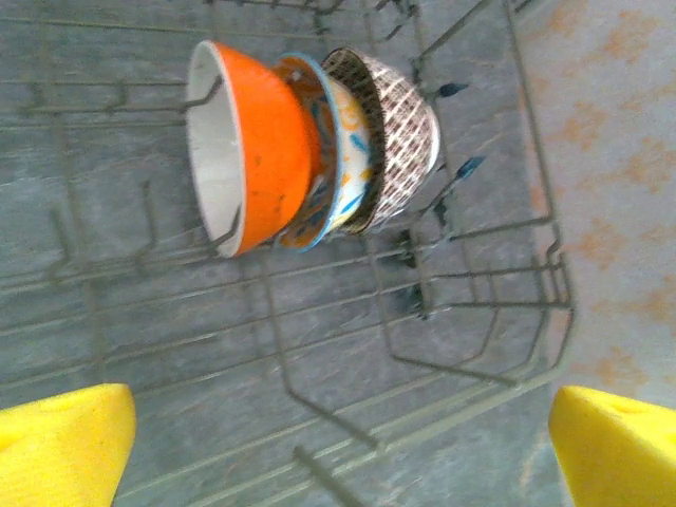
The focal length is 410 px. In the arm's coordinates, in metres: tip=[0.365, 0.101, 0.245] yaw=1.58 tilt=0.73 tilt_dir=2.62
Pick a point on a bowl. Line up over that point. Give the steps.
Bowl: pixel (249, 134)
Going straight down, the gripper lands at: (211, 344)
Error right in the image ≈ -0.006 m (measured parallel to the ground, though from here the point appears right of the landing spot)
Error up in the image ≈ 0.102 m
Image right, in the arm's axes = (cos(yaw), sin(yaw)) = (cos(1.58), sin(1.58)) = (-0.009, 1.000)
Image up, in the arm's axes = (-sin(yaw), cos(yaw)) = (-1.000, -0.009)
Move = error right * image right + error up * image up = -0.006 * (-0.009, 1.000) + 0.102 * (-1.000, -0.009) = (-0.102, -0.007) m
Target = tip + move = (0.365, 0.101) + (-0.102, -0.007) = (0.263, 0.094) m
Length of the move = sqrt((-0.102)^2 + (-0.007)^2) = 0.102 m
Lined up before the move (within 0.02 m)? 0.102 >= 0.02, so no
